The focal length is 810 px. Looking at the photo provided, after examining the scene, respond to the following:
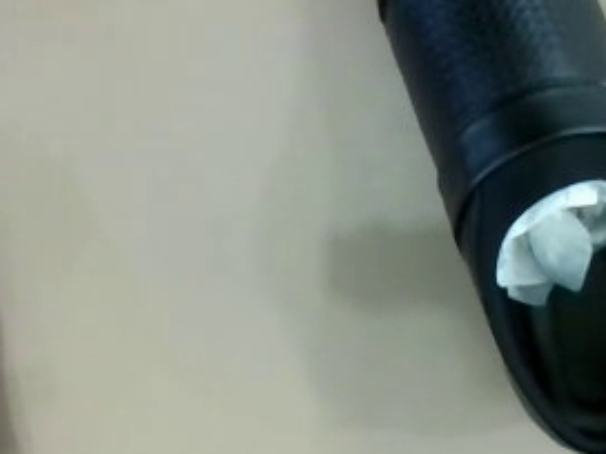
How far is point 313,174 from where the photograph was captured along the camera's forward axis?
36.0 centimetres

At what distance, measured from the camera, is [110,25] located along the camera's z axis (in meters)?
0.368

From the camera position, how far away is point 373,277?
363mm

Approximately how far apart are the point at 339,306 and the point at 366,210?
1.81 inches

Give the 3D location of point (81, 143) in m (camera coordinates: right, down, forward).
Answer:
(-0.107, -0.040, 0.379)

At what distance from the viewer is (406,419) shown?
37.1cm

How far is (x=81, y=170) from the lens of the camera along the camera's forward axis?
15.02 inches

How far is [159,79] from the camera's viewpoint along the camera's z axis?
1.205 ft

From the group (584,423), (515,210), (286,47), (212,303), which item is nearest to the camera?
(515,210)

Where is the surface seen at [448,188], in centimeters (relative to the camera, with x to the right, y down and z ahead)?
(5.3, -1.4, 29.0)

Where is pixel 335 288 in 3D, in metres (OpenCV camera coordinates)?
(0.014, 0.028, 0.367)

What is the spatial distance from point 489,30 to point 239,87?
12.4cm

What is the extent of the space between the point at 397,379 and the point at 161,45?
0.189 meters

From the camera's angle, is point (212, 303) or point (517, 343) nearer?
point (517, 343)

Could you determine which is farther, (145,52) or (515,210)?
(145,52)

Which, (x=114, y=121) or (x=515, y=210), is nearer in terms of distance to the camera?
(x=515, y=210)

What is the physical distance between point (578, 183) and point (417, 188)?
112 mm

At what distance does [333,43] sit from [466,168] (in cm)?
10.4

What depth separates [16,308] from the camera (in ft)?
1.314

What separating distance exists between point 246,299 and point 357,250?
0.189 ft

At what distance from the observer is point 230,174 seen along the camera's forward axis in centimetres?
36.8

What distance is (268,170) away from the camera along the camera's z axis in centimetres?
36.4

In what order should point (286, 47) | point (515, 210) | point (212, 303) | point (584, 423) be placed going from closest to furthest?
point (515, 210)
point (584, 423)
point (286, 47)
point (212, 303)
